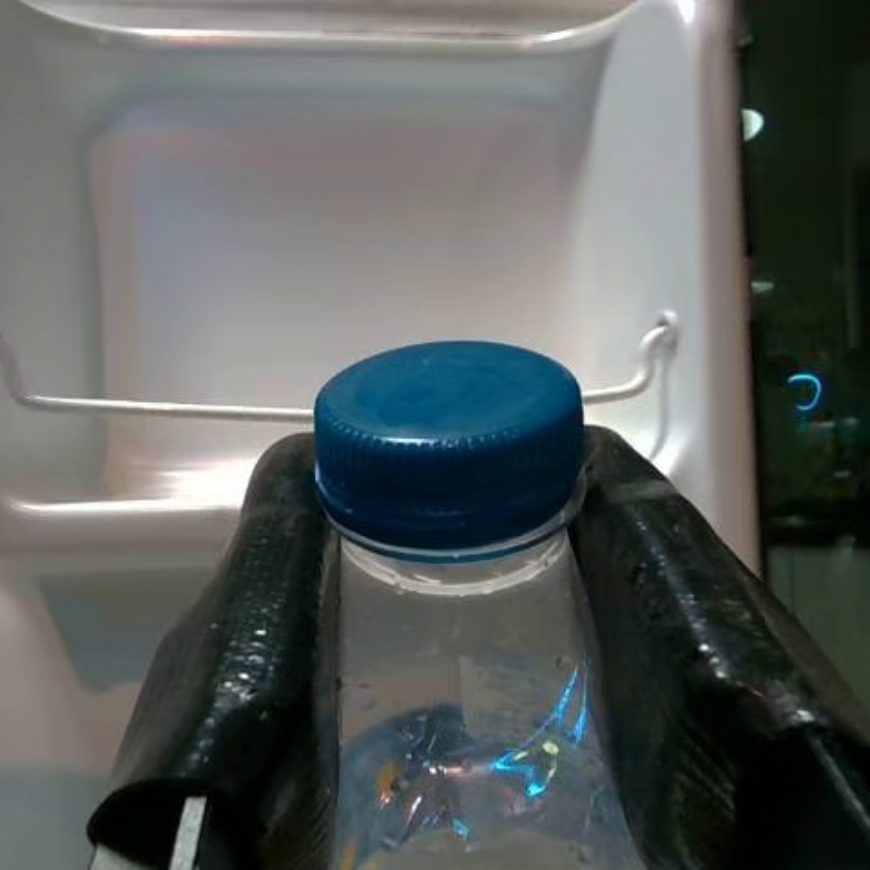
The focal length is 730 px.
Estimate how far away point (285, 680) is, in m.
0.058
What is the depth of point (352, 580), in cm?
7.7
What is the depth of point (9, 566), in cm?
22.6
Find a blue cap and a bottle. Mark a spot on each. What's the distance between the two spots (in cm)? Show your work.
Blue cap: at (446, 439), depth ~ 6.7 cm
Bottle: at (406, 421), depth ~ 7.1 cm
Gap across the image ~ 0.4 cm
Depth gap = 7.1 - 6.7 = 0.4 cm
Distance = sqrt(gap across the image**2 + depth gap**2) = sqrt(0.4**2 + 0.4**2) = 0.6 cm
